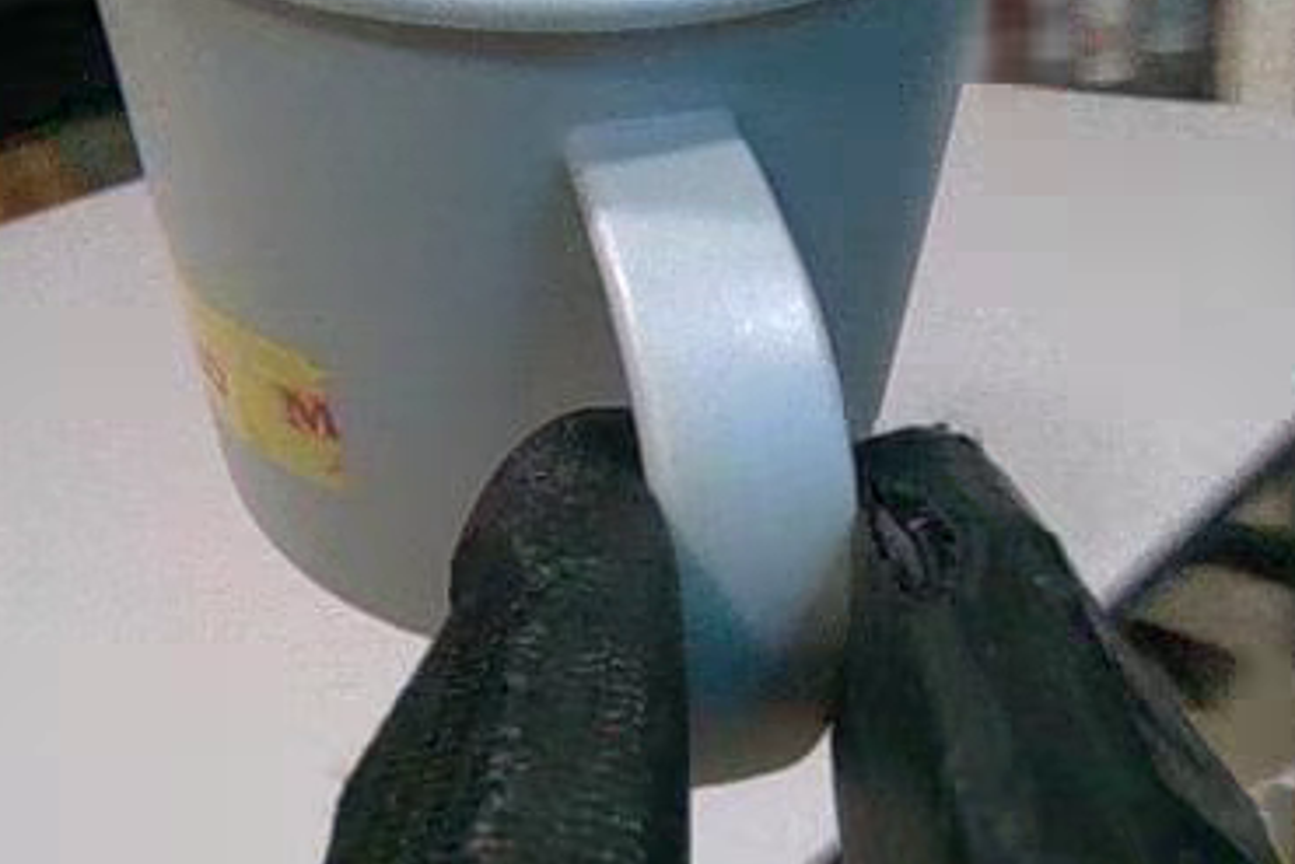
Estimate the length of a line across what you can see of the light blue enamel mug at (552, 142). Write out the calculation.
Actual size ≈ 6.7 cm
Edges: (105, 25), (918, 238)
Apparent size = sqrt((918 - 105)^2 + (238 - 25)^2) = 840 px
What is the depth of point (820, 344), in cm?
8.5
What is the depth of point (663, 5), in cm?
8.5
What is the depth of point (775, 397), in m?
0.082
